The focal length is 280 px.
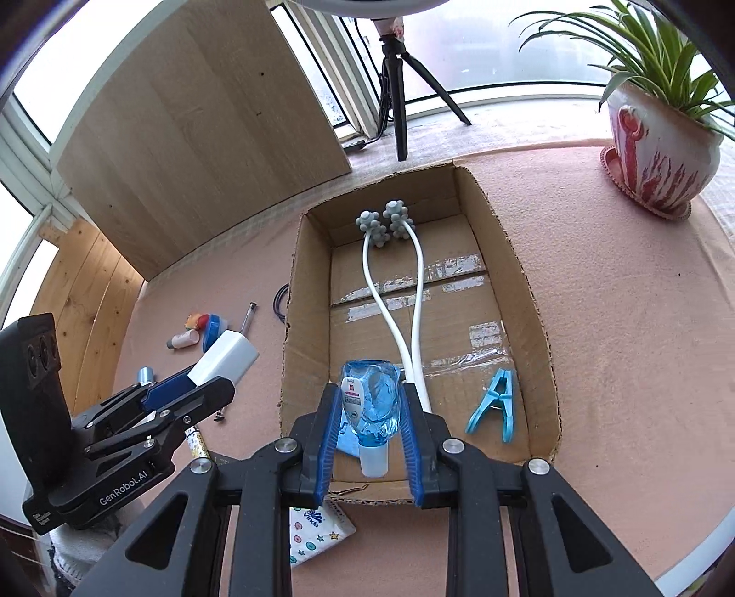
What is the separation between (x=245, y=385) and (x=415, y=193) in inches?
10.61

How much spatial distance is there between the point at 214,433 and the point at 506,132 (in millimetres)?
575

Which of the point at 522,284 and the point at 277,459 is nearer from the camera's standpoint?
the point at 277,459

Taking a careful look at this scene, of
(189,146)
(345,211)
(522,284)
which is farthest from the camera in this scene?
(189,146)

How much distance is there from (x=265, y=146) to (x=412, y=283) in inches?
12.33

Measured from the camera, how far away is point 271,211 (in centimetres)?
42.8

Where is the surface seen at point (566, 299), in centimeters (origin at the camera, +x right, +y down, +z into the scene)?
(17.1, -1.7, 20.2)

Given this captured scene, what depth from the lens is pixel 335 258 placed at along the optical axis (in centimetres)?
30.7

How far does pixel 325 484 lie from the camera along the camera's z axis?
0.234 ft

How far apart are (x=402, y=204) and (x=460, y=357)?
0.485 ft

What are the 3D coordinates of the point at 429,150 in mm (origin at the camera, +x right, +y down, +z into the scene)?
(91, -250, 362)

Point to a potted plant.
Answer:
(662,152)

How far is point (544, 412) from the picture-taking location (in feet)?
0.46

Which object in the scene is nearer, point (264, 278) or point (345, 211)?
point (345, 211)

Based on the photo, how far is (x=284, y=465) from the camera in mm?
70

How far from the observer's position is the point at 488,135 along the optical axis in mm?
338

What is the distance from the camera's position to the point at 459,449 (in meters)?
0.08

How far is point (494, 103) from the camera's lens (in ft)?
1.24
